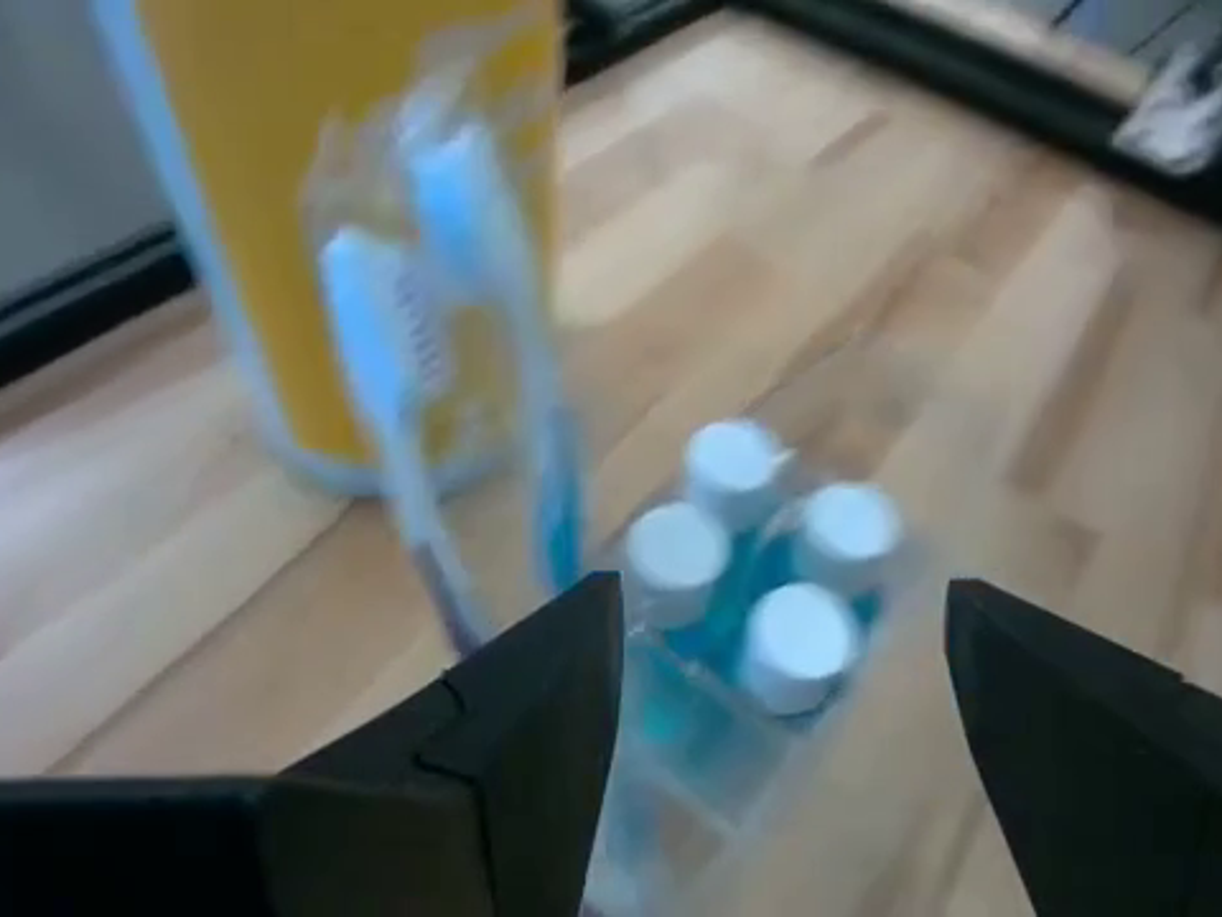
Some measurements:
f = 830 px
- To put the white lid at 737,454 at the white cap at 798,661, which way in the frame must it move? Answer with up or down.
= down
- To get the white cap at 798,661 to the horizontal middle of the wrist-camera image, which way does it need to be moved sideways?
= left
- Does the white cap at 798,661 measure narrower than 2 in?
= Yes
- Does the white lid measure less than 0.39 in in width?
= No
